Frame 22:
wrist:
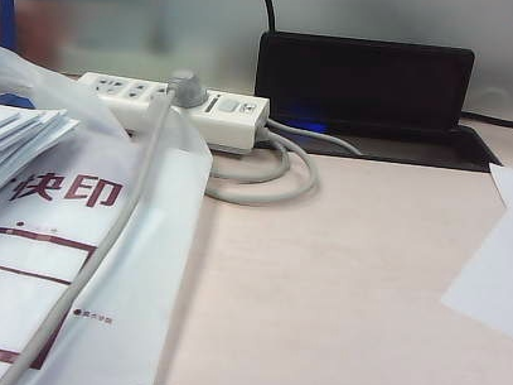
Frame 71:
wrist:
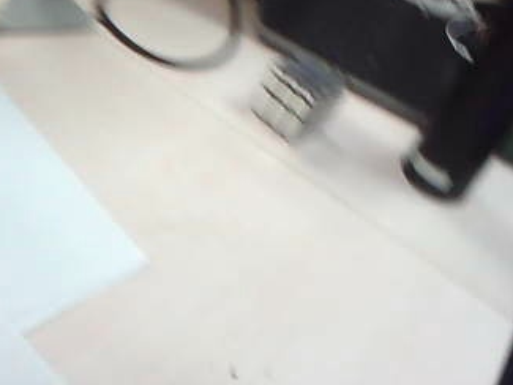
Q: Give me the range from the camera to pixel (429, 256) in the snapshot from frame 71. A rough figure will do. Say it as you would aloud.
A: sixty-three centimetres
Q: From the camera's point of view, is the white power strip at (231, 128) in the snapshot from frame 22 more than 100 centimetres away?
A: no
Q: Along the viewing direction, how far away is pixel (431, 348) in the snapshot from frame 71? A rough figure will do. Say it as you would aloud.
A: fifty-four centimetres
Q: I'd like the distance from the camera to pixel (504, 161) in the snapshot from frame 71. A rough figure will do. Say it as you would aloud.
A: eighty-three centimetres
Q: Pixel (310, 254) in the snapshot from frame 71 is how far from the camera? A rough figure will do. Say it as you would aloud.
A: fifty-seven centimetres
